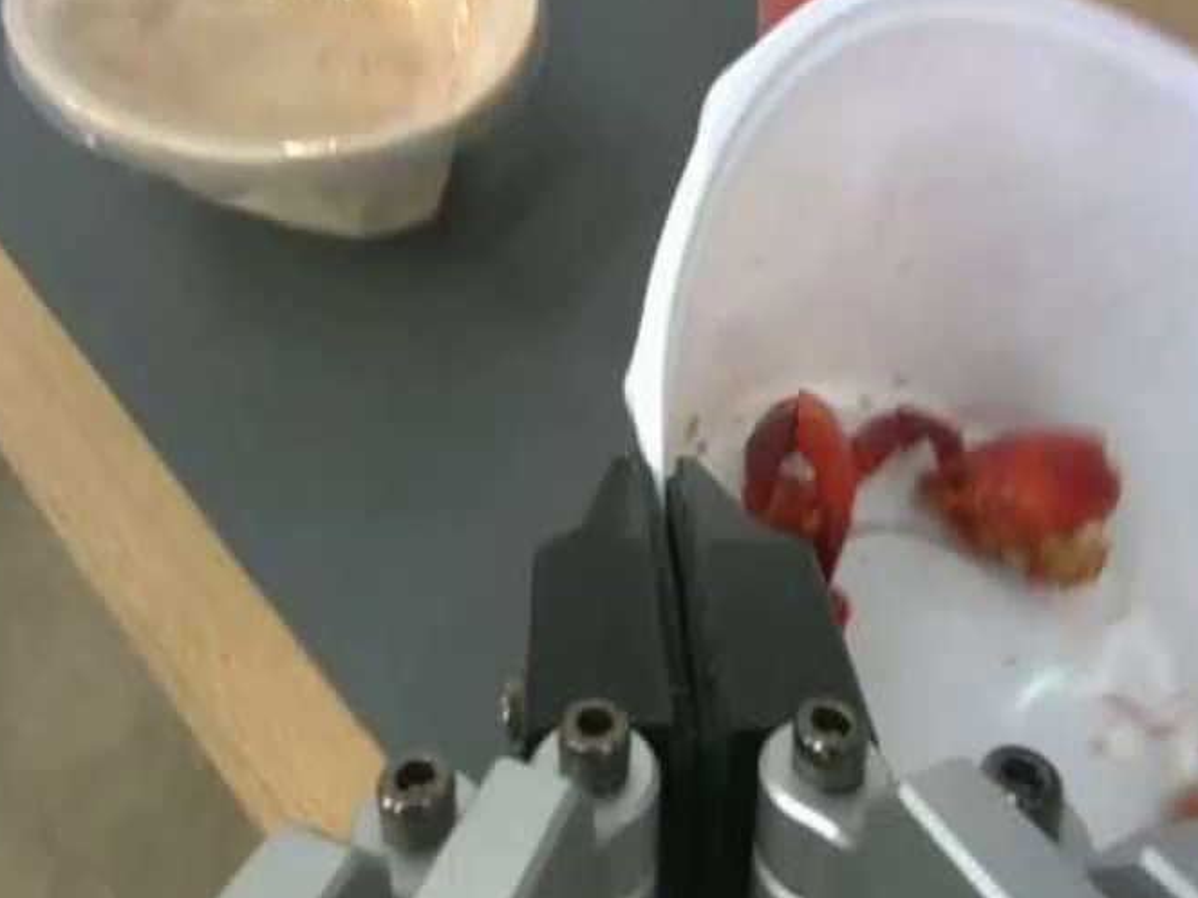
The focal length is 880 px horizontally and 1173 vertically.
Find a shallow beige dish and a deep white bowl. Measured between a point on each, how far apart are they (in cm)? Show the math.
Shallow beige dish: at (277, 38), depth ~ 38.1 cm
Deep white bowl: at (1160, 327), depth ~ 20.9 cm
Difference in the image plane ~ 29.9 cm
Depth difference = 38.1 - 20.9 = 17.2 cm
Straight-line distance = sqrt(difference in the image plane**2 + depth difference**2) = sqrt(29.9**2 + 17.2**2) = 34.5 cm
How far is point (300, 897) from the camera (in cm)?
7.5
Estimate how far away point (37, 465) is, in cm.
32.7
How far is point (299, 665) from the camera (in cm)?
28.8
